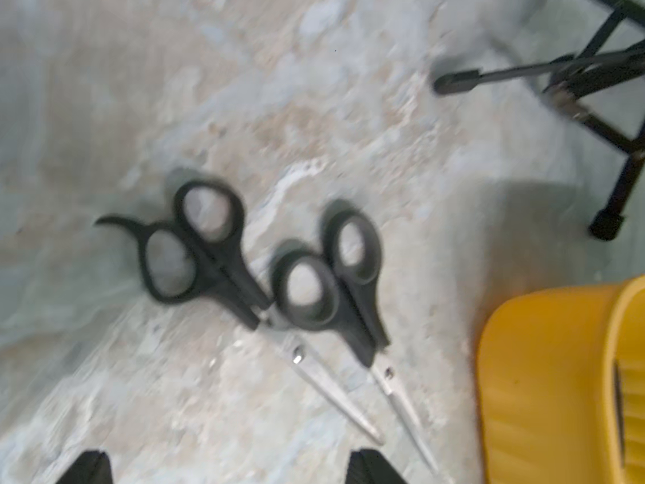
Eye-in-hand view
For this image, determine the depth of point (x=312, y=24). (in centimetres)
19.9 cm
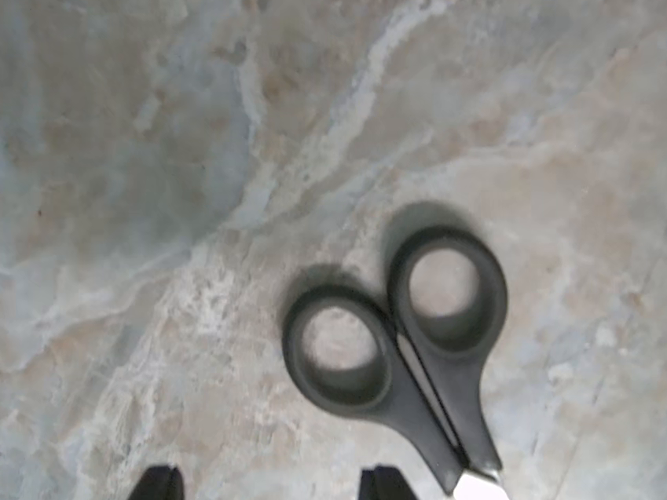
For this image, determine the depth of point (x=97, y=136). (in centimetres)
14.7 cm
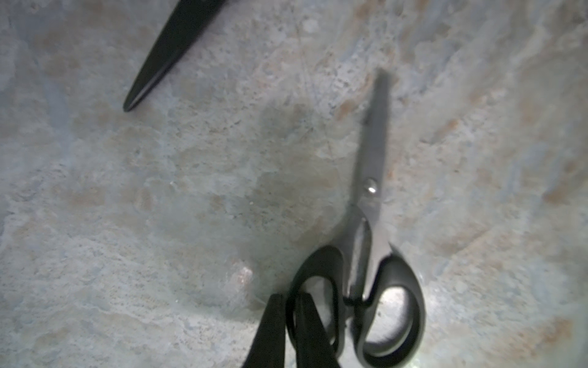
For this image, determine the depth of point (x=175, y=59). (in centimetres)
8.0 cm
